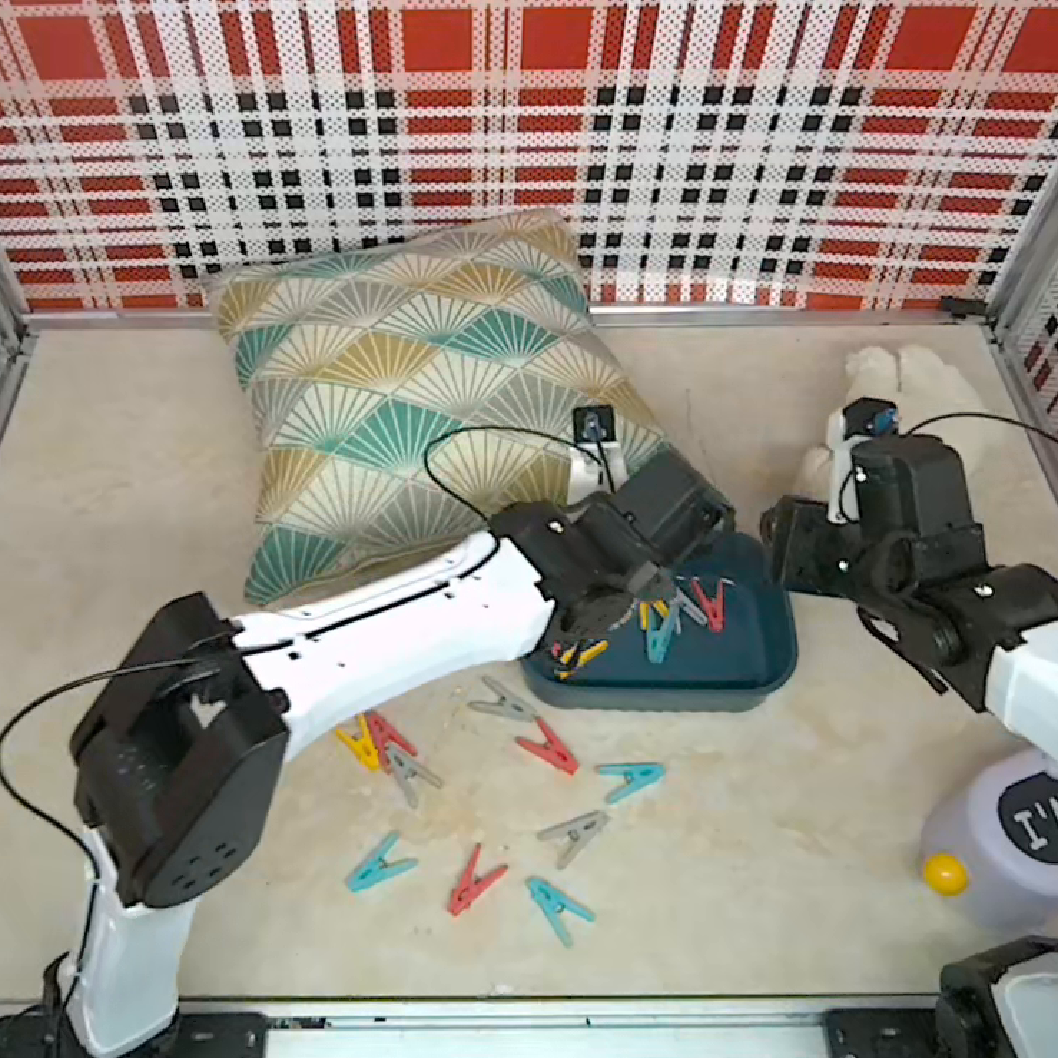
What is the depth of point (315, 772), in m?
0.897
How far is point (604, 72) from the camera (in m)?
1.053
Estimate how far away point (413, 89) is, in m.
1.063
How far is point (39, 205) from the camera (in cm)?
117.1
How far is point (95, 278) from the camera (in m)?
1.258
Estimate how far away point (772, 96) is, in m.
1.078
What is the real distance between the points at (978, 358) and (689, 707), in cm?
57.6
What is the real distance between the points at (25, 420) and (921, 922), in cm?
99.6
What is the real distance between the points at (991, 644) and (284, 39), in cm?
80.7
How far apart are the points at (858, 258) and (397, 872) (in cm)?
86.1
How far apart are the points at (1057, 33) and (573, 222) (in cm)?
51.1
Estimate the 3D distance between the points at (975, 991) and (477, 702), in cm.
42.8
